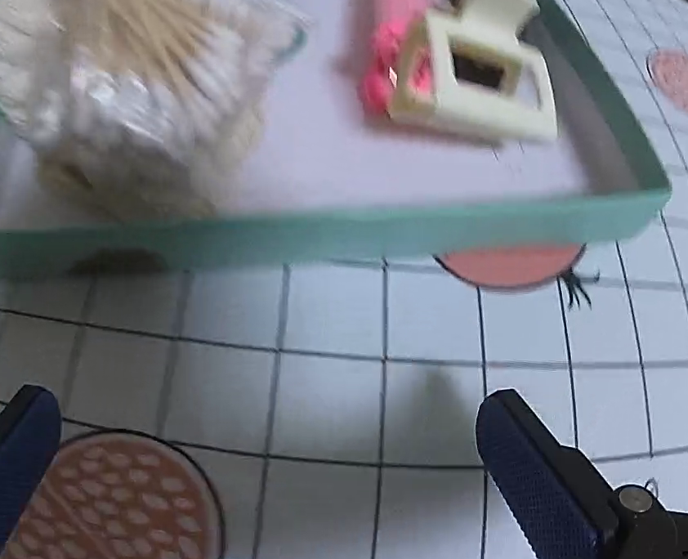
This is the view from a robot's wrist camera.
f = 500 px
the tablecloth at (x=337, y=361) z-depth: 13.7 centimetres
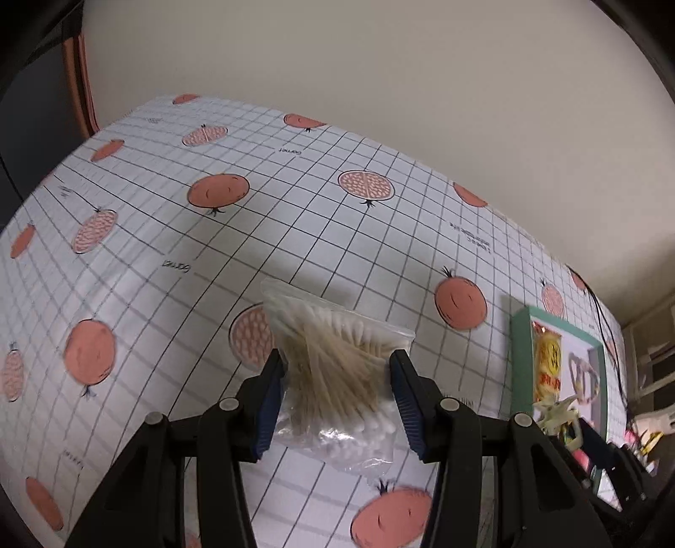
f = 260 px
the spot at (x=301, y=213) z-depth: 25.8 centimetres
